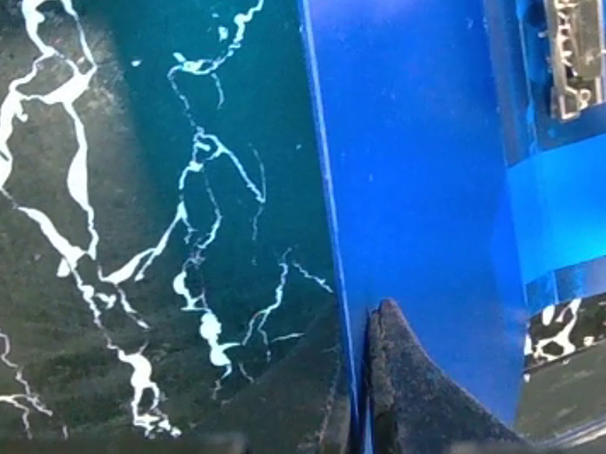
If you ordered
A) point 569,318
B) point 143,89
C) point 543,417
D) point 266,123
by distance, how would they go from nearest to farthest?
point 143,89 → point 266,123 → point 569,318 → point 543,417

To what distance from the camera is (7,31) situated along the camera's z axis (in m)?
0.242

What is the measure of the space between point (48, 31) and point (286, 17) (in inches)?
3.18

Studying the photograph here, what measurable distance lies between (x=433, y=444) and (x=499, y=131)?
26.0cm

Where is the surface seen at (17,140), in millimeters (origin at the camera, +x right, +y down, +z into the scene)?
(-95, -29, 258)

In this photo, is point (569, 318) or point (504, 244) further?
point (569, 318)

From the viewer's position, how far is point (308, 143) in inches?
11.60

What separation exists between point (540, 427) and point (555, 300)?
10.0cm

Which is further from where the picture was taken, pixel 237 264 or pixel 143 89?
pixel 237 264

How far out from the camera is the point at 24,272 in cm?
28.1

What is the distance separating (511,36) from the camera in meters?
0.301

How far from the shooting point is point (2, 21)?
240mm

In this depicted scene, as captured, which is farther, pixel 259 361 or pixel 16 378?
pixel 259 361

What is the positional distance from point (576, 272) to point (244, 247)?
0.589 ft

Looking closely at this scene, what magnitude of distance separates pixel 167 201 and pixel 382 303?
6.58 inches

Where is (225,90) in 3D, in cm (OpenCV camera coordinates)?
(-2.8, -5.0, 27.4)

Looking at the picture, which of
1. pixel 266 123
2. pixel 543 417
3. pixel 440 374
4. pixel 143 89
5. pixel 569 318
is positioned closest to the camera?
pixel 440 374

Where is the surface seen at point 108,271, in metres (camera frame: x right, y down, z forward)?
(-0.074, 0.017, 0.291)

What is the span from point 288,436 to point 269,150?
0.718 feet

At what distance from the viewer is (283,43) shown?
0.273 meters

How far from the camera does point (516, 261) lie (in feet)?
1.153

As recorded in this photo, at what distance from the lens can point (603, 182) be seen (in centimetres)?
34.7

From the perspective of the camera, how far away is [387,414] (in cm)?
8.5
